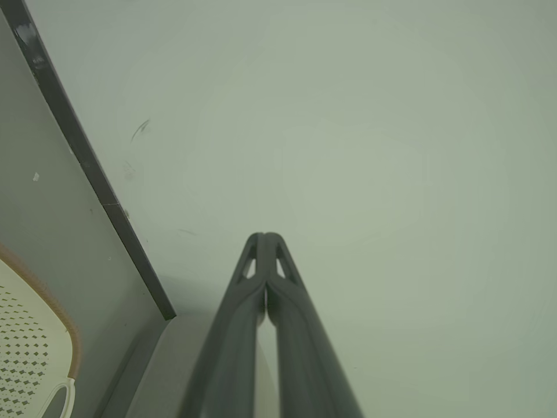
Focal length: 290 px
closer: pixel (x=165, y=184) or pixel (x=3, y=165) - Pixel (x=3, y=165).
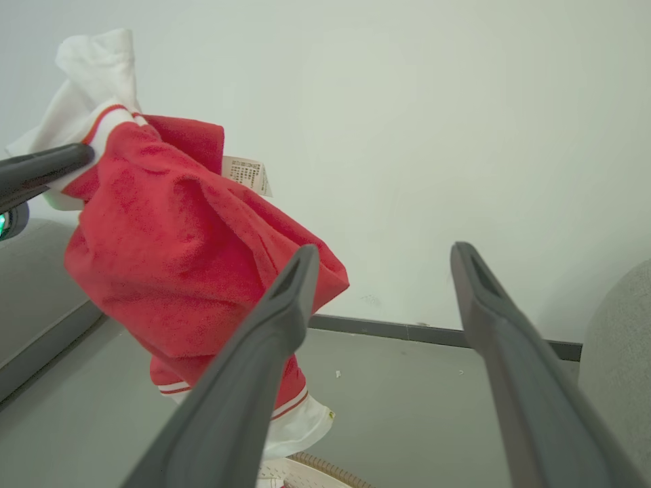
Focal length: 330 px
closer: the lifted garment seen at (x=171, y=257) or pixel (x=432, y=419) - The lifted garment seen at (x=171, y=257).
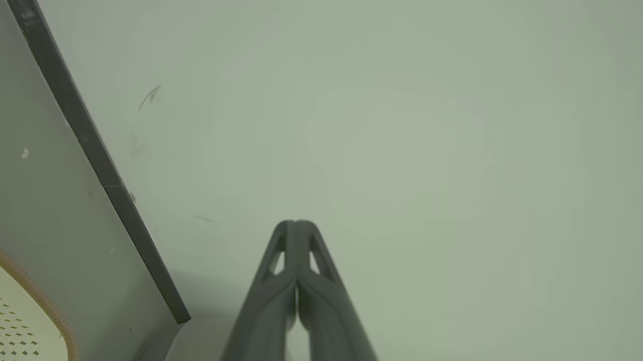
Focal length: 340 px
closer: pixel (x=577, y=340) or pixel (x=176, y=106) - Pixel (x=176, y=106).
